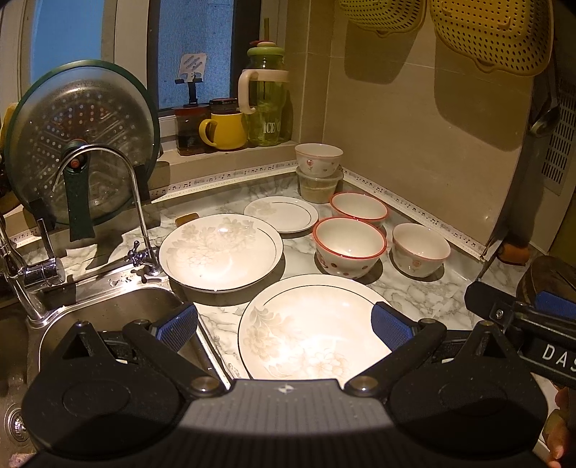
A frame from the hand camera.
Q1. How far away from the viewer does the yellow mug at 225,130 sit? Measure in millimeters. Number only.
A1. 543

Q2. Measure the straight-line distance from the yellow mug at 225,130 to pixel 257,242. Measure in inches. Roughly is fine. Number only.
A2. 10

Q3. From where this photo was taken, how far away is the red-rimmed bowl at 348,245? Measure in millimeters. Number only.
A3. 472

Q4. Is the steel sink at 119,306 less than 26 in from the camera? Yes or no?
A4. yes

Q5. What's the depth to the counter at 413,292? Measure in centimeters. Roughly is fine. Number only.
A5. 41

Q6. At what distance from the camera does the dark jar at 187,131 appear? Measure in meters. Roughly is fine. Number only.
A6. 0.52

